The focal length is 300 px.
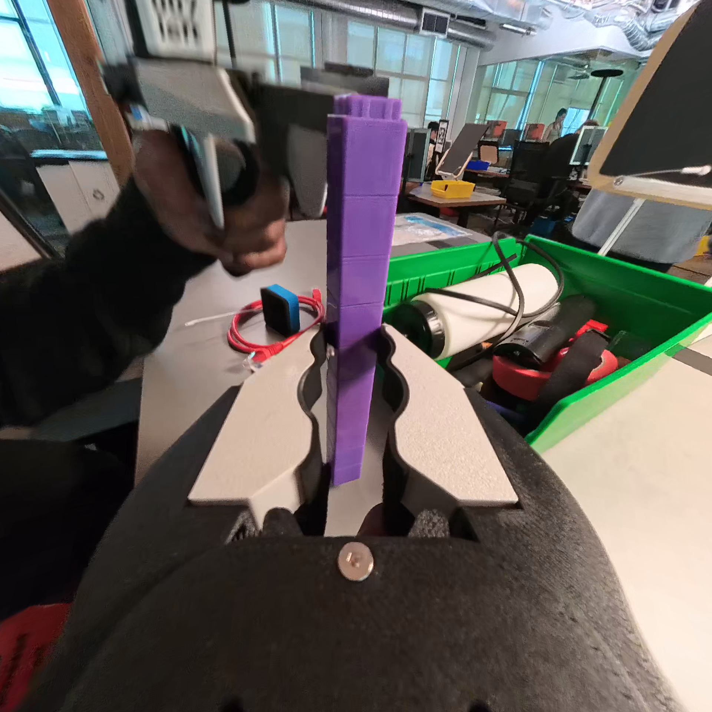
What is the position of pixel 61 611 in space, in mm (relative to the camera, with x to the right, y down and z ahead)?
(-180, 156, 183)

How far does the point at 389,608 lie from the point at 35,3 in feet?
19.61

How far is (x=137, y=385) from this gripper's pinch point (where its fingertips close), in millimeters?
423

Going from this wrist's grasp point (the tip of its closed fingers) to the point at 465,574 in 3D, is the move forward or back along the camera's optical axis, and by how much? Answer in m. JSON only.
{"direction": "back", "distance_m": 0.103}

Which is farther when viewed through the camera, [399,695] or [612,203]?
[612,203]

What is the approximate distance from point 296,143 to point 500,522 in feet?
0.62

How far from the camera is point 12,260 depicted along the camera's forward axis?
463 mm

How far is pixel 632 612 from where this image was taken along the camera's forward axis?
15.9 cm

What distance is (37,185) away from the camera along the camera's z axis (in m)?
3.21

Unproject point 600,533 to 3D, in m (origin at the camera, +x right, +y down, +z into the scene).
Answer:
(0.162, 0.117, 0.198)

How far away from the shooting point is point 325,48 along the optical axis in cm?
499.3

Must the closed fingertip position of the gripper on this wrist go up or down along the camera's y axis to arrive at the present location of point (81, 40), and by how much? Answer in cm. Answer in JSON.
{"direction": "up", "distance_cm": 194.7}

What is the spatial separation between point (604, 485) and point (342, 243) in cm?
26.5

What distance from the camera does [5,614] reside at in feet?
0.55

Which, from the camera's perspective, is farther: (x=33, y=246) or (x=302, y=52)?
(x=302, y=52)

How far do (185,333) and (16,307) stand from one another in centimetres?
13.7

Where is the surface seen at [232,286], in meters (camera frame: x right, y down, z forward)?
(-0.196, -0.110, 0.474)

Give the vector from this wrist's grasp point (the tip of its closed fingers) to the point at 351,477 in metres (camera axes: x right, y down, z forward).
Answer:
(-0.001, 0.093, 0.040)

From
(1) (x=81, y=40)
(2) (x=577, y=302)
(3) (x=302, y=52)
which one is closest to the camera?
(2) (x=577, y=302)

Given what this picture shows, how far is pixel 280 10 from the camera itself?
4.62 meters

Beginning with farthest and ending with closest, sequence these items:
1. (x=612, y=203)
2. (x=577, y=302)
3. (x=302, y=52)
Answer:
(x=302, y=52) > (x=612, y=203) > (x=577, y=302)

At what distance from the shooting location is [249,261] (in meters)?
0.22

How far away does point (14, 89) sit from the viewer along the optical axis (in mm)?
3309

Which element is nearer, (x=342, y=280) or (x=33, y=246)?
(x=342, y=280)

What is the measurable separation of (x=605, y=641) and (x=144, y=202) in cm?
30.6

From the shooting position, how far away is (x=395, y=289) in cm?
32.4

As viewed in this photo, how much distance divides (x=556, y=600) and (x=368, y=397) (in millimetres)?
110
